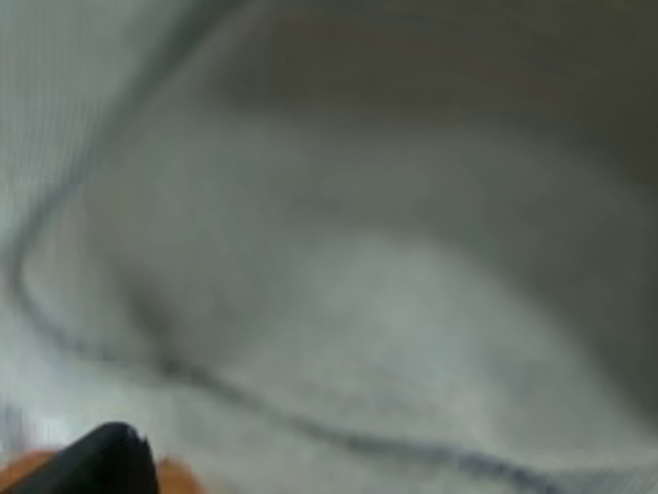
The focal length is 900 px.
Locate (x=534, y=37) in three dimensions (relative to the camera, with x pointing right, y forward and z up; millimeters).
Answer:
(20, 87, 21)

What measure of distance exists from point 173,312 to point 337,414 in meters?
0.025

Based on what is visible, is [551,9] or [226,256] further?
[226,256]

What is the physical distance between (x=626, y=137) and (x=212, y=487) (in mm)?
87

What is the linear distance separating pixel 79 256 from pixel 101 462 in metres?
0.037

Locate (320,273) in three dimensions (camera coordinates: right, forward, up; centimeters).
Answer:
(-0.1, 10.9, -0.3)

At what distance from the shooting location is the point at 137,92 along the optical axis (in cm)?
10.5

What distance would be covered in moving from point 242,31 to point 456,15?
0.023 metres

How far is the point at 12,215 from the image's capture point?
4.73 inches

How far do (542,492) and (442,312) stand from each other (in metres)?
0.036

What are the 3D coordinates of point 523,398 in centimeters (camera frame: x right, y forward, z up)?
(2.5, 11.3, -1.9)

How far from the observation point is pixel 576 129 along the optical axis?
0.299 feet

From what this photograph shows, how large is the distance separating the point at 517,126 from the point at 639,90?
0.52 inches

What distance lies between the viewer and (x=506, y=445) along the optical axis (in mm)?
121

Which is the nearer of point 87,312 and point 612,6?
point 612,6

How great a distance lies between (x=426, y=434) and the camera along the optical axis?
4.83 inches

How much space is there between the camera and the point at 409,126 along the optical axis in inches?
3.76

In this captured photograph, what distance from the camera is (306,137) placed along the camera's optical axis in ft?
0.326

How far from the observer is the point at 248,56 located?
0.097m

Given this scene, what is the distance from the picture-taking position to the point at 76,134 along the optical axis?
0.110 m

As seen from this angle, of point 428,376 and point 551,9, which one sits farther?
point 428,376
